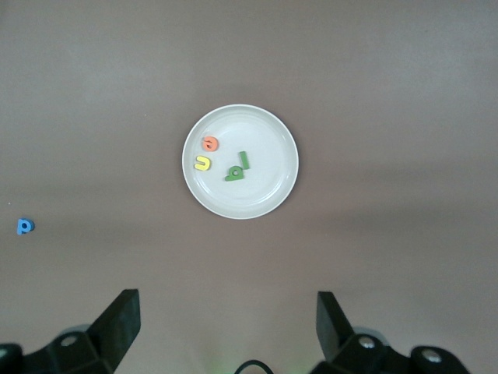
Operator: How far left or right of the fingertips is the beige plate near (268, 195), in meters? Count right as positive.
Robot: 0.045
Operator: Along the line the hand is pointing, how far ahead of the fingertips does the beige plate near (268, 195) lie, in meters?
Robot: 0.382
